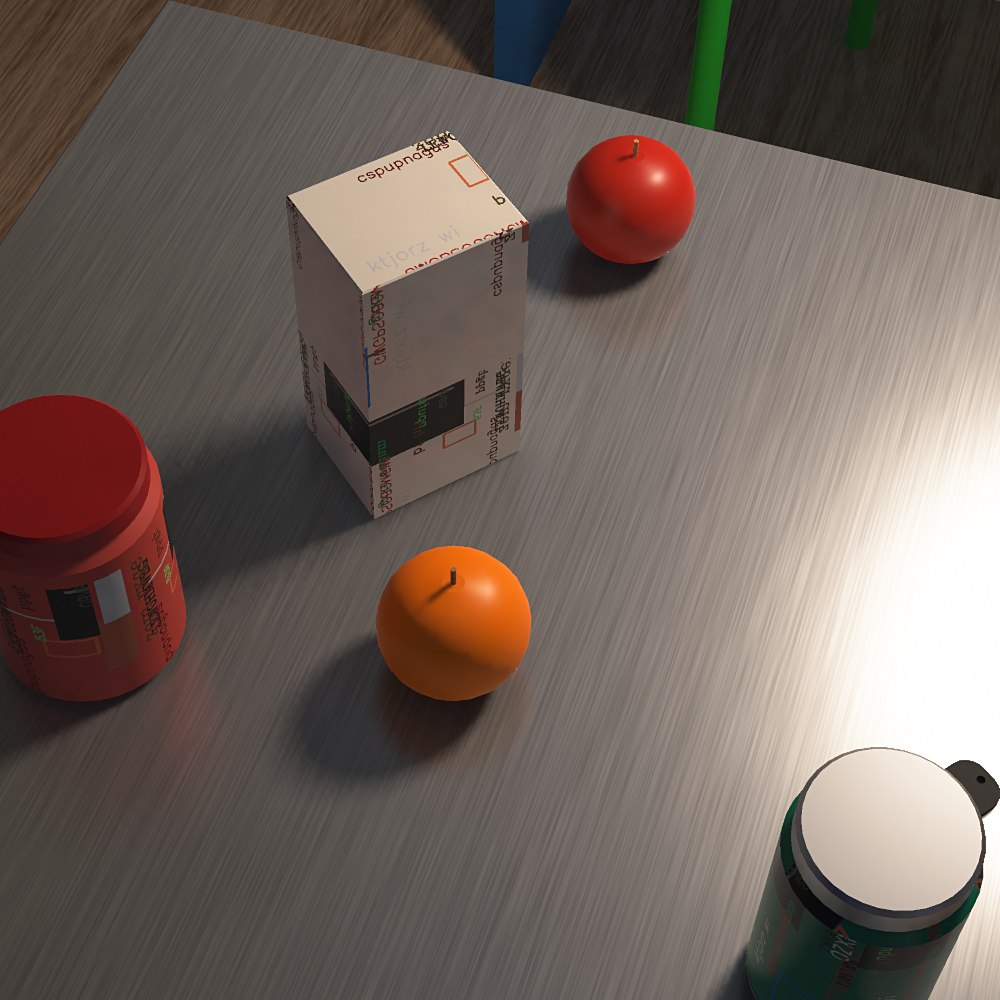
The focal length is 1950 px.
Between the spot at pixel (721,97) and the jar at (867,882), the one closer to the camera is the jar at (867,882).
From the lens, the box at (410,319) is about 85 centimetres away.
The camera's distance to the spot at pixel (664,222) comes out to 101 centimetres.
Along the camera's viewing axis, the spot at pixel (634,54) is 215 centimetres out.
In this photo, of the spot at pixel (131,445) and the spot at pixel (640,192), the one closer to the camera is the spot at pixel (131,445).
